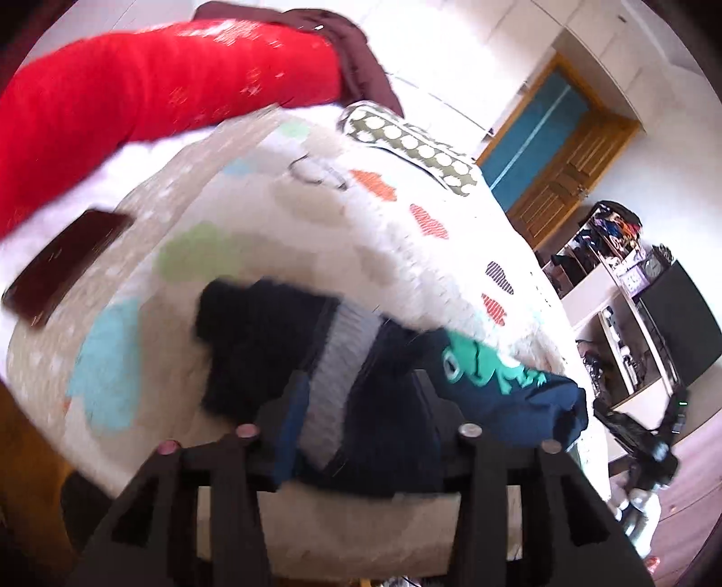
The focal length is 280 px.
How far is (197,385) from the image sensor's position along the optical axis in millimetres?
159

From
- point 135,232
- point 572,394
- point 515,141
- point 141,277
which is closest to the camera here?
point 141,277

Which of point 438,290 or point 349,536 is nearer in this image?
point 349,536

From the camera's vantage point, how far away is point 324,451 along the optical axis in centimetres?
15.7

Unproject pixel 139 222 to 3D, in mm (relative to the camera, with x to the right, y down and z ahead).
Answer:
(-227, -84, 211)

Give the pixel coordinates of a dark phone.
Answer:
(63,267)

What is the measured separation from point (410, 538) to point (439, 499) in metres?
0.044

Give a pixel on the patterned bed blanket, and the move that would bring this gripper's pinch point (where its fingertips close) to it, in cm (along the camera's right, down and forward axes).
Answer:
(279,202), offset (-9.9, -16.1, 19.0)

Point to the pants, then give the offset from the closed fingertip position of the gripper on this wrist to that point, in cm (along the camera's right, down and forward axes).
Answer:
[383,374], offset (1.8, 1.7, 7.0)

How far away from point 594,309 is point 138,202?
2.026m

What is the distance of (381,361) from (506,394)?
17.5 cm

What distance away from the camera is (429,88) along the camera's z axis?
154.3cm

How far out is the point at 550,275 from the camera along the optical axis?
2076 mm

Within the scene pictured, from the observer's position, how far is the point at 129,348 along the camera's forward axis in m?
0.142

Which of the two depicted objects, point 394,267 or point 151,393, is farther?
point 394,267

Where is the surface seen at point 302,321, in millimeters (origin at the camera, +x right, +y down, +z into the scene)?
(-37, 11, 178)

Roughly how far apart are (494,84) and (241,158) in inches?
85.51

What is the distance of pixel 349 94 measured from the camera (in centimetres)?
73.2

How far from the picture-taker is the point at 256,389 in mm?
156

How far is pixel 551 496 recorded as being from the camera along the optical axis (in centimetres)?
4.5
